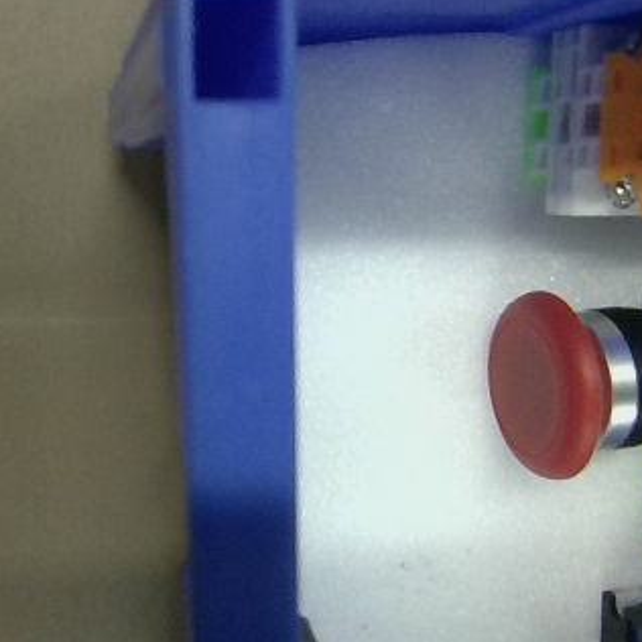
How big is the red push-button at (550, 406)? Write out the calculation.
Actual span ~ 4.4 cm
Edges: (550, 293), (550, 478)
Apparent span = 478 - 293 = 185 px
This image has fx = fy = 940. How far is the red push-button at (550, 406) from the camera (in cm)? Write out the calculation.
Depth = focal length * actual span / apparent span = 940 * 4.4 / 185 = 22.4 cm
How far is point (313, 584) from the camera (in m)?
0.248
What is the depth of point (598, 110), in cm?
21.1
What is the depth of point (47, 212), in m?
0.229
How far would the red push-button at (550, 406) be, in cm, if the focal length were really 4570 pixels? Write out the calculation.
Depth = focal length * actual span / apparent span = 4570 * 4.4 / 185 = 108.7 cm
